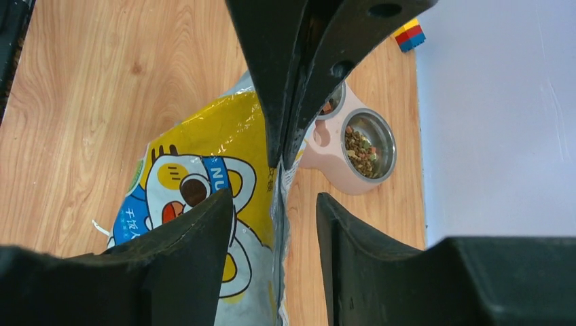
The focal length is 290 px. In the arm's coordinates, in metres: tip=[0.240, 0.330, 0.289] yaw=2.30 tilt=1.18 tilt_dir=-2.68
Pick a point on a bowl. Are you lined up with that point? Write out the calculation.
Bowl: pixel (363, 120)
Spot straight below the gripper: (273, 196)
Gap right in the image ~ 0.316 m
Gap up in the image ~ 0.179 m
Image right, in the arm's axes = (cos(yaw), sin(yaw)) = (cos(2.30), sin(2.30)) = (-0.666, 0.746)
Image up, in the arm's axes = (-sin(yaw), cos(yaw)) = (-0.746, -0.666)
Move = gap right * image right + gap up * image up = 0.316 * (-0.666, 0.746) + 0.179 * (-0.746, -0.666) = (-0.344, 0.117) m
New position = tip + move = (0.240, 0.330) + (-0.344, 0.117) = (-0.104, 0.447) m
Distance to move = sqrt((-0.344)**2 + 0.117**2) = 0.363 m
Lined up (within 0.02 m)? 0.363 >= 0.02, so no
